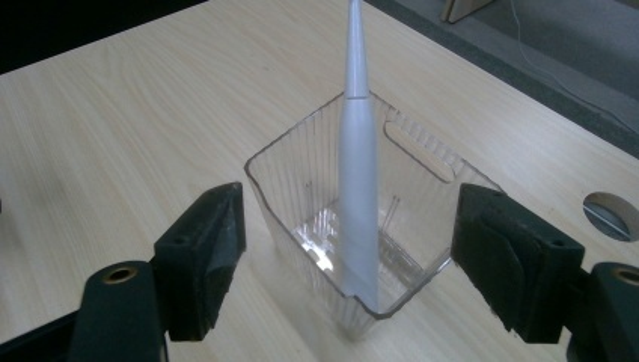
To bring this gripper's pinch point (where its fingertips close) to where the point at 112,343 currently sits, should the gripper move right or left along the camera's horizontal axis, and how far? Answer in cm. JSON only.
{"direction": "left", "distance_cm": 3.9}

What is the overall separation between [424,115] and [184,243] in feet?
1.085

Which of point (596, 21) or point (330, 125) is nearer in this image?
point (330, 125)

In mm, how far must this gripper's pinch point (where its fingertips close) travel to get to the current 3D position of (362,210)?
89

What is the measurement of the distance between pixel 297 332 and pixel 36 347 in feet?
0.641

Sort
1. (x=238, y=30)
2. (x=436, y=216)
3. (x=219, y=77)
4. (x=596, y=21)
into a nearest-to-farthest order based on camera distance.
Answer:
(x=436, y=216) < (x=219, y=77) < (x=238, y=30) < (x=596, y=21)

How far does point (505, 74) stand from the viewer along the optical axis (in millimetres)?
1246

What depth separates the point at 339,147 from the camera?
0.651ft

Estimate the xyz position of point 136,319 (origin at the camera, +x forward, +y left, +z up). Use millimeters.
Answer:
(52, 29, -22)

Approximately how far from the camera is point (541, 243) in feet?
0.215

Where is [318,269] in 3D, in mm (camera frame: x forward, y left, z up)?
(170, 0, -46)

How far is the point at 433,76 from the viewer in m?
0.389

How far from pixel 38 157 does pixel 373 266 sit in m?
0.336

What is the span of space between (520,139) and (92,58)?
50.7 cm

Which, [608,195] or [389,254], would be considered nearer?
[389,254]

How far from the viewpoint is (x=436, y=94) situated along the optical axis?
1.218ft

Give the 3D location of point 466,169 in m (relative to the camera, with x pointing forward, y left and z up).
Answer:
(0.172, -0.078, 0.006)

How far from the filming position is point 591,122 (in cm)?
111.3

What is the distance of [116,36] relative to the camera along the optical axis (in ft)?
1.419

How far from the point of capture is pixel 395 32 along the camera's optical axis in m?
0.438

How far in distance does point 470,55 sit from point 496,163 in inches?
47.10

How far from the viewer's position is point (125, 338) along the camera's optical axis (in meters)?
0.048

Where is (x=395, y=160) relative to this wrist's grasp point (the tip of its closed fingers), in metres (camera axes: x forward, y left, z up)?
(0.102, -0.041, 0.020)

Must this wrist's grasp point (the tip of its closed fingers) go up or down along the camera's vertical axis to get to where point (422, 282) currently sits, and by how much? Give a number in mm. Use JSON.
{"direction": "down", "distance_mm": 38}

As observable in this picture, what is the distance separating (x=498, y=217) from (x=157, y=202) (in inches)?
11.08

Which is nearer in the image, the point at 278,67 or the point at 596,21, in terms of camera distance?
the point at 278,67

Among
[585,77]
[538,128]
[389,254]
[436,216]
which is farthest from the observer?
[585,77]
